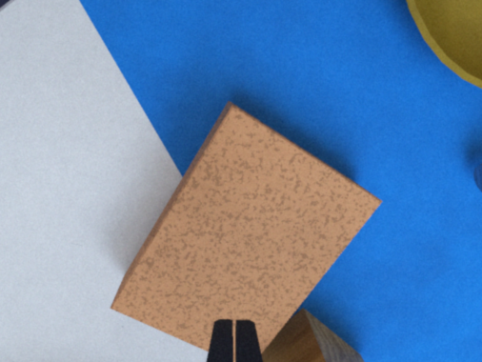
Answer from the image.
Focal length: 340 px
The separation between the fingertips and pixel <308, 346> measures 3.7 inches.
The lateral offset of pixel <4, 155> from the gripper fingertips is 4.9 inches to the left.
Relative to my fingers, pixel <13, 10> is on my left.
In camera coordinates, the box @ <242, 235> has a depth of 6.7 inches.
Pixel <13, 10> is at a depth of 6.4 inches.
